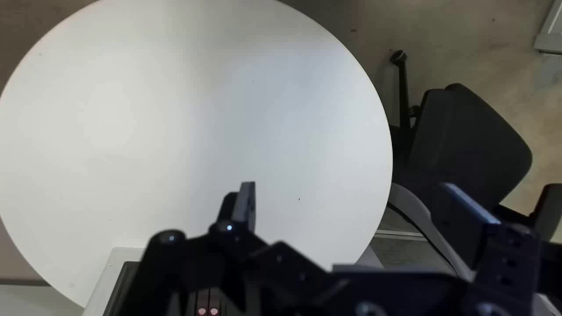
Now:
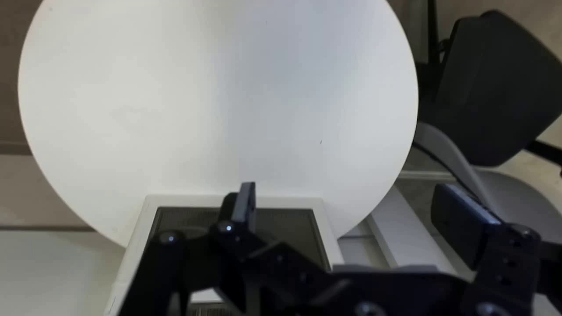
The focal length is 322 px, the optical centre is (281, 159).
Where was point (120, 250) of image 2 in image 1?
[77, 309]
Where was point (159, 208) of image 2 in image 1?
[125, 263]
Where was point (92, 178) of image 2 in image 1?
[56, 227]
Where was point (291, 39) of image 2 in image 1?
[275, 100]
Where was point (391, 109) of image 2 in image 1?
[368, 170]
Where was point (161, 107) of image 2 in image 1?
[140, 157]
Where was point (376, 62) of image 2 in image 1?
[354, 126]
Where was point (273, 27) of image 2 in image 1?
[259, 88]
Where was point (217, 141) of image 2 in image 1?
[195, 193]
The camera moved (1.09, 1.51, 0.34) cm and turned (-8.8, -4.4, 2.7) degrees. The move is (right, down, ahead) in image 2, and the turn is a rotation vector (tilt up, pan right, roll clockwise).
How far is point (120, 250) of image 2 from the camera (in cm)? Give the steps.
Same point in image 1: (77, 309)
Lens distortion: small
With the camera's turn undone = (77, 309) rotated by (8.8, 4.4, -2.7) degrees = (126, 255)
Shift in x = 126 - 120 = 6 px, too small to triangulate
Depth: about 102.2 cm
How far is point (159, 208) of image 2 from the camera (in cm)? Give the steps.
Same point in image 1: (125, 263)
Lens distortion: small
With the camera's turn undone = (125, 263) rotated by (8.8, 4.4, -2.7) degrees = (163, 214)
Shift in y = 214 - 208 = 6 px, too small to triangulate
Depth: about 80.1 cm
